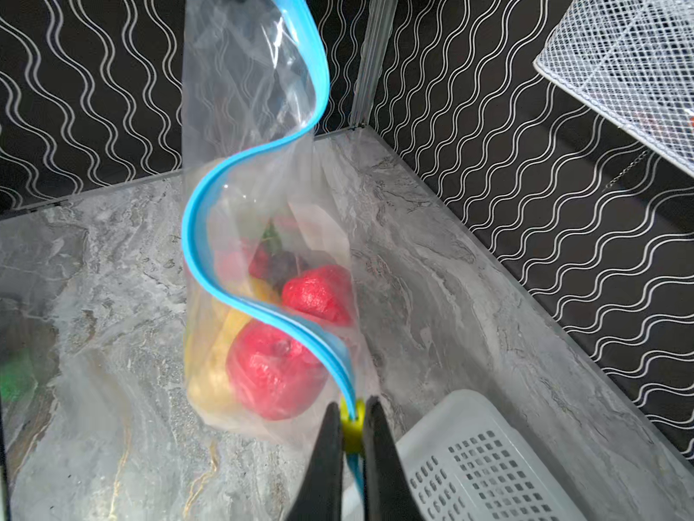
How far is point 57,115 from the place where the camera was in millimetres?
435

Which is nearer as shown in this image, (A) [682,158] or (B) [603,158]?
(A) [682,158]

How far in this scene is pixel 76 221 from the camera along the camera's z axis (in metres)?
0.46

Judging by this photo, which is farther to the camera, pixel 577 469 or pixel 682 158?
pixel 577 469

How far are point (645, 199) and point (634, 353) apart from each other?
0.24 metres

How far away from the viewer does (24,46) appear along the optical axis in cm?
36.8

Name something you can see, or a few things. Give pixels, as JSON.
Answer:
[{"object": "whole light-blue zipper strip", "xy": [202, 203]}]

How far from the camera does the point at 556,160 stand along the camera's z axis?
1.518 feet

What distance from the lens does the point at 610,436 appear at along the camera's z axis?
1.414 feet

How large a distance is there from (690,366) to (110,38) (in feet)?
3.07

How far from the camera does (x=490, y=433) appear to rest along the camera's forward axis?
1.042ft

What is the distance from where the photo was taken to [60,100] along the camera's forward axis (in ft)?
1.39

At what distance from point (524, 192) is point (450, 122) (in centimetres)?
19.8

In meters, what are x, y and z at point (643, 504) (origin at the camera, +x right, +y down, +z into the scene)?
(0.396, 0.304, 0.391)

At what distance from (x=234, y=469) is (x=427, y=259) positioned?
0.41 metres

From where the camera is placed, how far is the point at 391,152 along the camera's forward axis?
716mm

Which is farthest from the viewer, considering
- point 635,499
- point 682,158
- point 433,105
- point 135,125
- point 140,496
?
point 433,105

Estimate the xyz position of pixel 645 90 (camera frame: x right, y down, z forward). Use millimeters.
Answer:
(277, -147, 261)
